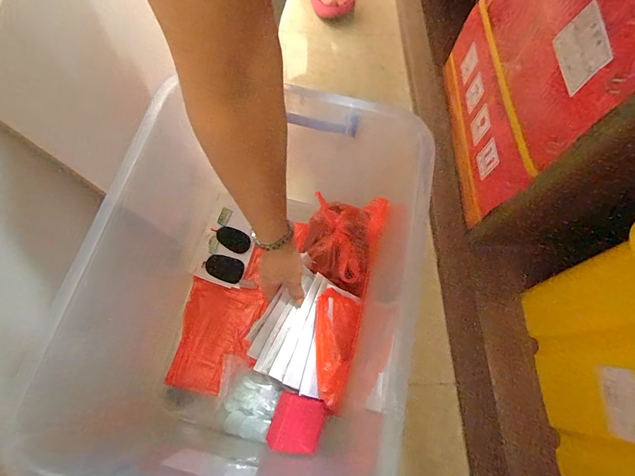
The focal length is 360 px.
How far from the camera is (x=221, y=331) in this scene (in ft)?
1.858

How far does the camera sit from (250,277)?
599 millimetres

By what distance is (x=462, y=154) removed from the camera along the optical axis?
0.566 m

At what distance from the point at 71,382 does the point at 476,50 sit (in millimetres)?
725

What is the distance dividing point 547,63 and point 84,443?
696 millimetres

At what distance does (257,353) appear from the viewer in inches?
20.01

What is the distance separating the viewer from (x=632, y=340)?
1.074 feet

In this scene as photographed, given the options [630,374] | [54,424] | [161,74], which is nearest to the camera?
[630,374]

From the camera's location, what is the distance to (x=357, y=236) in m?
0.557

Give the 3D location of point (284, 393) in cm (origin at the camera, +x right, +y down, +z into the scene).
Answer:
(-4.7, 22.0, 50.3)

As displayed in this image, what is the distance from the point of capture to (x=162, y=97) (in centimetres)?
42.5

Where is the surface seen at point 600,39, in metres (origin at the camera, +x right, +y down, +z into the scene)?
(0.246, -0.172, 0.309)

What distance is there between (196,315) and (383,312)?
0.965 feet

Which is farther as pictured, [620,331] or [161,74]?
[161,74]

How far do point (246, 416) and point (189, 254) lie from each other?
0.263 m

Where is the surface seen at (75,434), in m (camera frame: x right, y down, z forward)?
(-0.303, 0.247, 0.446)

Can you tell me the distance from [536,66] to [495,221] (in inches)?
7.46

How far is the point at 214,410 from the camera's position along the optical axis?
0.529m

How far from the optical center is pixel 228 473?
47.5cm

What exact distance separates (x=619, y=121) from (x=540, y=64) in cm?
12.5

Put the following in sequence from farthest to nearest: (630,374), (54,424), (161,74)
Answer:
(161,74) → (54,424) → (630,374)

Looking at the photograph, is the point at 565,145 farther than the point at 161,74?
No

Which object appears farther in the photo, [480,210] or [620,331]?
[480,210]
